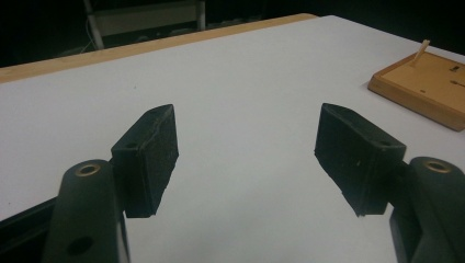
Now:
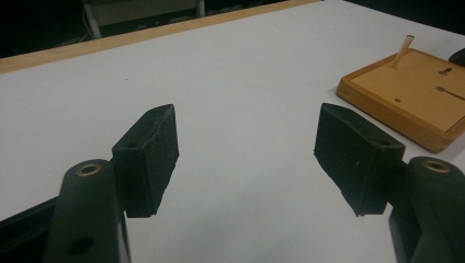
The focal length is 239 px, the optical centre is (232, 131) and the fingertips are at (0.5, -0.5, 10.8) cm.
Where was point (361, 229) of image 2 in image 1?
[359, 228]
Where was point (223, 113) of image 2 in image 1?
[227, 117]
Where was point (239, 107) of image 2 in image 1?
[243, 112]
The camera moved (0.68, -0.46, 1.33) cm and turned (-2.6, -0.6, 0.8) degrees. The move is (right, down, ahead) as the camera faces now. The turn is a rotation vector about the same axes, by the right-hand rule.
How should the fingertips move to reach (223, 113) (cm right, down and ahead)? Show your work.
Same point in image 1: (227, 117)
Lens distortion: small
Without the rotation = (227, 117) rotated by (2.6, 0.6, -0.8) degrees = (229, 106)
Disparity in y = 106 - 113 = -7 px, too small to triangulate
Depth ≈ 26.7 cm
Right of the camera = (x - centre x) · depth / focal length = (223 - 232) · 26.7 / 239 = -1.0 cm
Down from the camera = (y - centre y) · depth / focal length = (113 - 131) · 26.7 / 239 = -2.0 cm
Offset = (right, down, depth) - fingertips = (-1.0, -2.0, 26.7) - (0.5, -0.5, 10.8) = (-1.5, -1.5, 15.9) cm
Between the fingers? no
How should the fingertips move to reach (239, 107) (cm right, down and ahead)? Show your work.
Same point in image 1: (243, 112)
Lens distortion: small
Without the rotation = (243, 112) rotated by (2.6, 0.6, -0.8) degrees = (245, 101)
Disparity in x = 245 - 239 = 6 px, too small to triangulate
Depth ≈ 27.6 cm
Right of the camera = (x - centre x) · depth / focal length = (239 - 232) · 27.6 / 239 = 0.8 cm
Down from the camera = (y - centre y) · depth / focal length = (107 - 131) · 27.6 / 239 = -2.8 cm
Offset = (right, down, depth) - fingertips = (0.8, -2.8, 27.6) - (0.5, -0.5, 10.8) = (0.3, -2.3, 16.8) cm
Between the fingers? no
